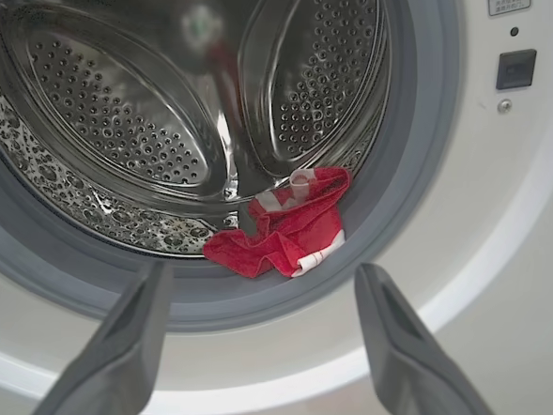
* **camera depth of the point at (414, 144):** 27.1 cm
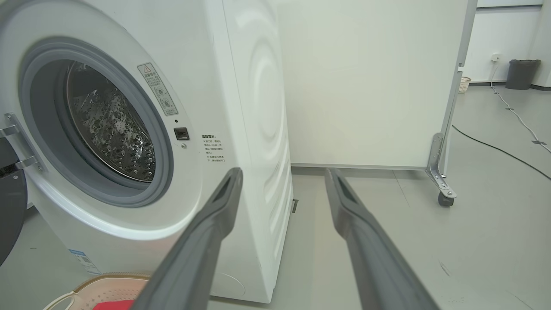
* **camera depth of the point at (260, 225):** 43.8 cm
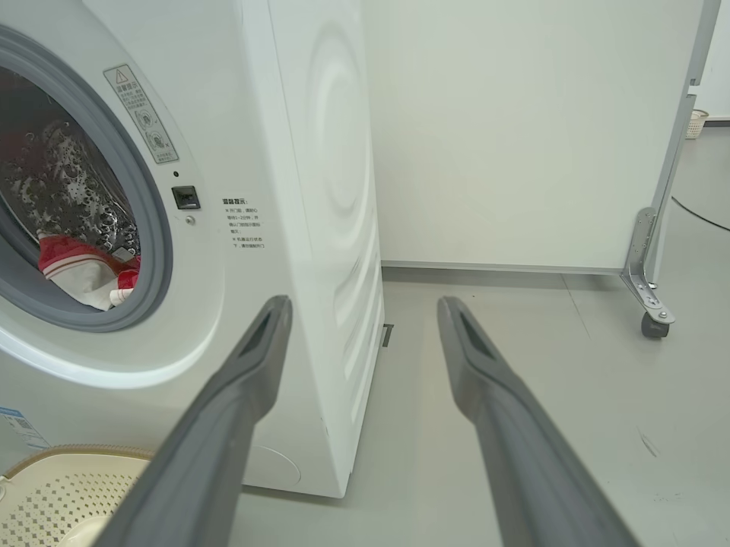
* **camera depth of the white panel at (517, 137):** 81.9 cm
